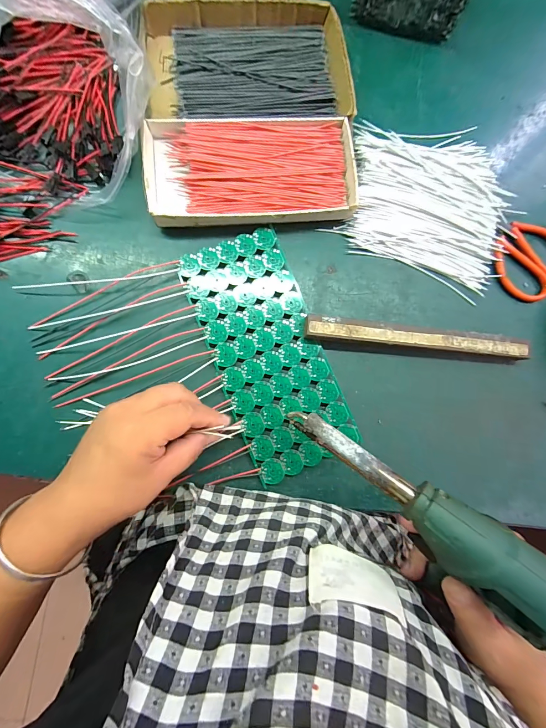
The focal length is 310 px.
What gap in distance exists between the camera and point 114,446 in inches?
7.65

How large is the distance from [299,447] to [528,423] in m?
0.23

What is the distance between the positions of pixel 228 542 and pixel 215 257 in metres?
0.23

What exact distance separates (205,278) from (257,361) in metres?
0.09

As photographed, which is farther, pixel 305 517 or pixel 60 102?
pixel 60 102

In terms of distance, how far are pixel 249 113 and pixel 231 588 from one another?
0.38 metres

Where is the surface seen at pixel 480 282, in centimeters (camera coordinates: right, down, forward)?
(20.8, -8.2, 31.6)

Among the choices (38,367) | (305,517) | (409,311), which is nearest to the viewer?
(305,517)

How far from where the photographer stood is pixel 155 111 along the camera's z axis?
295 millimetres

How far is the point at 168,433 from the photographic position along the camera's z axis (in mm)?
209

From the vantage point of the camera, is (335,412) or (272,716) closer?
(272,716)

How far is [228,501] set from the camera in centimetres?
25.6

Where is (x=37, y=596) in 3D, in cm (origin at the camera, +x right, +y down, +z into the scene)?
(-17.6, 17.3, 23.4)

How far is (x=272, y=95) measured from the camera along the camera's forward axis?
29.7cm

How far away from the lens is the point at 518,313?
1.049 feet

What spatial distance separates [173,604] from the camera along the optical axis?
0.593 feet

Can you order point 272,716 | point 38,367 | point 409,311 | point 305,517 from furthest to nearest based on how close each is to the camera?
point 409,311, point 38,367, point 305,517, point 272,716

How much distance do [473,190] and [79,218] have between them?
1.241 feet

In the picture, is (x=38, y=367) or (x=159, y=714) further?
(x=38, y=367)

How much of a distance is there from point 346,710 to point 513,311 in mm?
346

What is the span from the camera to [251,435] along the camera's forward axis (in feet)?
0.91

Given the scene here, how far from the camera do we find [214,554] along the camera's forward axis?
20.9cm

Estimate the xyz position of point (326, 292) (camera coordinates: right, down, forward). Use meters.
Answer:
(0.052, -0.069, 0.304)
